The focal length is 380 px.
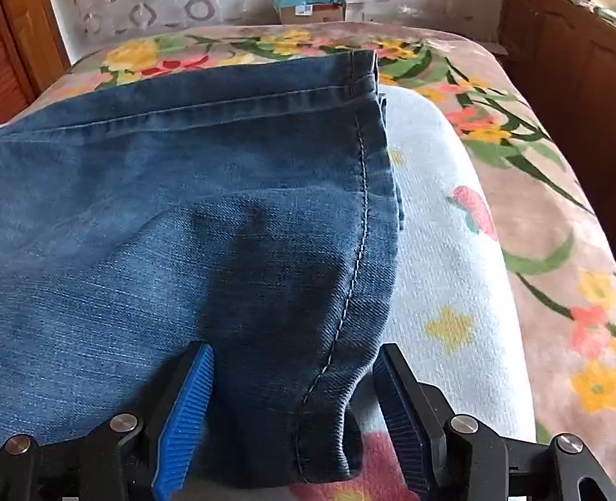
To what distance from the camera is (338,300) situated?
0.115 meters

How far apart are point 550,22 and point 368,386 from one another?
1.771 meters

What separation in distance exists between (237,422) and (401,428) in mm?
51

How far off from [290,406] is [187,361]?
0.032m

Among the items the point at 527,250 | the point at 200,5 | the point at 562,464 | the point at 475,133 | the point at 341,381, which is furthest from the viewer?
the point at 200,5

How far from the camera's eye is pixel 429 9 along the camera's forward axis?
1558 millimetres

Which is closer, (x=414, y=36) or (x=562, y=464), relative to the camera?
(x=562, y=464)

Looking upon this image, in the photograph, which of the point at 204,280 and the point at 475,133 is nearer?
the point at 204,280

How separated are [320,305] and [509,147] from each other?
2.252ft

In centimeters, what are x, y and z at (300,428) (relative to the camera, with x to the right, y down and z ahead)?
(-0.2, 5.2, 10.3)

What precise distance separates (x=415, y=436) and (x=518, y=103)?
939 millimetres

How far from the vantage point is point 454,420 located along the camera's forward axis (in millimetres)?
76

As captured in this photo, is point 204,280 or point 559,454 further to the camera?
point 204,280

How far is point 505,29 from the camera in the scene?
5.021 ft

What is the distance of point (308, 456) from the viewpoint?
103 millimetres

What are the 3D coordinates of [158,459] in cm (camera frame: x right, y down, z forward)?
(-3.0, 4.3, 6.6)

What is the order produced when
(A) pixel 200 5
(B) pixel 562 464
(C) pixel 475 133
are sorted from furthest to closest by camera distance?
(A) pixel 200 5
(C) pixel 475 133
(B) pixel 562 464

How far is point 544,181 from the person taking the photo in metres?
0.573

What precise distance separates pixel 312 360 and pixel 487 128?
742mm

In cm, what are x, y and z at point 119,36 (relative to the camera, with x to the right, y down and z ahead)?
(-106.8, -124.2, 175.8)

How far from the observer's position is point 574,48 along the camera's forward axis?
3.444ft

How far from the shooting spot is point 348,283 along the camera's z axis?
11.7 cm

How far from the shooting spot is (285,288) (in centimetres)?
12.0
